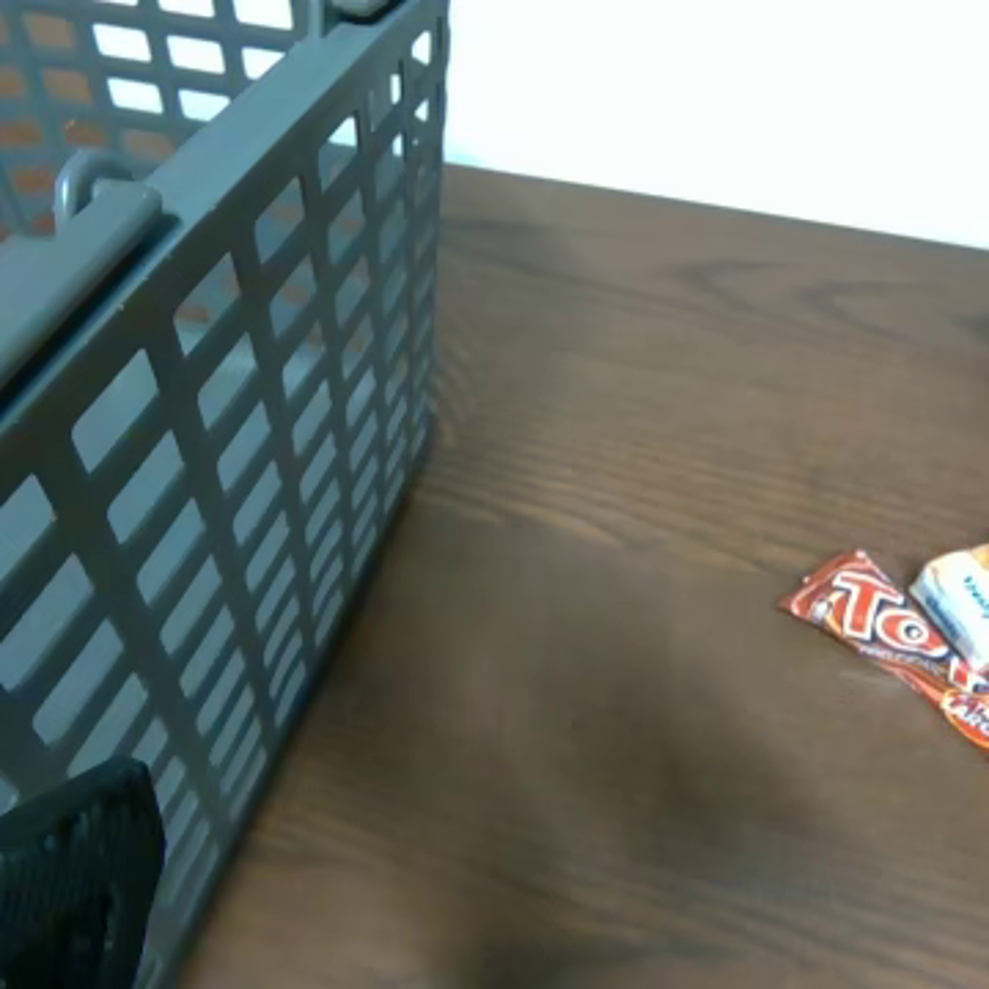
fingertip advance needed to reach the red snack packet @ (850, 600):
279 millimetres.
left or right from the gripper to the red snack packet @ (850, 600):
Right.
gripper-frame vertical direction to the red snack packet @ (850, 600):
Down.
